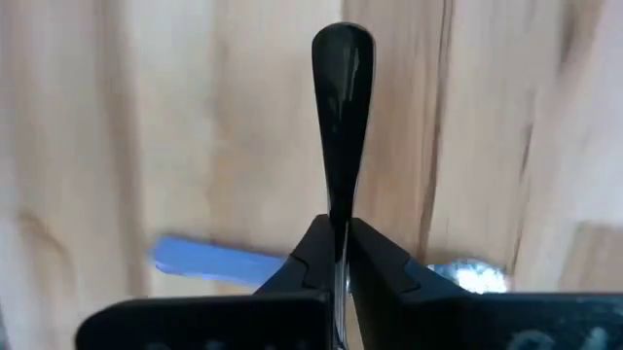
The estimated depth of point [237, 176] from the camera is 143 mm.
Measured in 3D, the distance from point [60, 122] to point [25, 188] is 44 mm.
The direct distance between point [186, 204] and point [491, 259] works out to 140 mm.
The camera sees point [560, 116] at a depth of 120 mm.
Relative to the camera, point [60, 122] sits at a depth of 148 mm.
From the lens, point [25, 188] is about 160 mm away.
